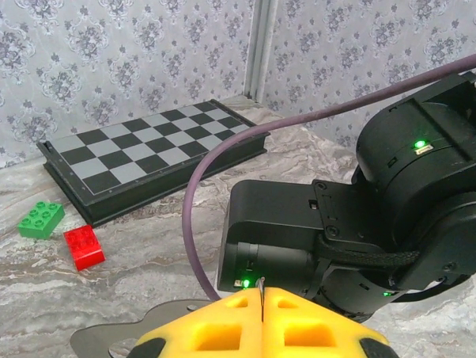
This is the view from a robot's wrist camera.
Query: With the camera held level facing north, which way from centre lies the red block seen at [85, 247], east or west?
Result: West
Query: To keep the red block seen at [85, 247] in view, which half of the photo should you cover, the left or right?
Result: Right
